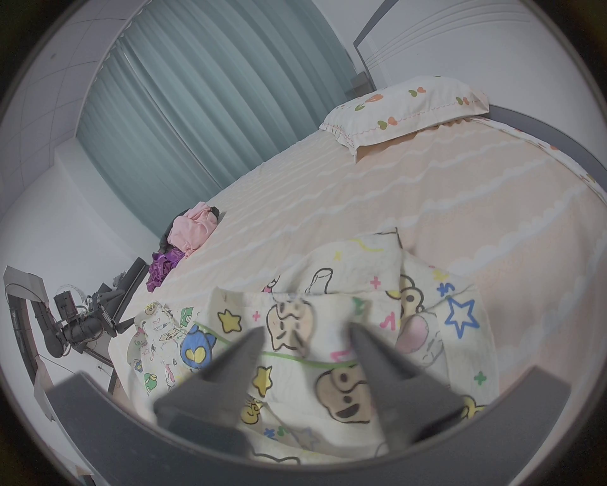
**At what distance from the camera does pixel x=176, y=202 appear (m)? Roughly is fine.**
1.70 m

**I'm wondering how far pixel x=368, y=202 is from pixel x=445, y=214. Give it in m. Roughly is fine.**
0.10 m

**checking depth order, pixel x=445, y=214 or pixel x=405, y=302 nearer the camera?**
Pixel x=405, y=302

**which is nearer, pixel x=271, y=263 or pixel x=323, y=190**
Pixel x=271, y=263

**Which one is more distant from the lens: pixel x=447, y=202 or pixel x=368, y=202?**
Pixel x=368, y=202

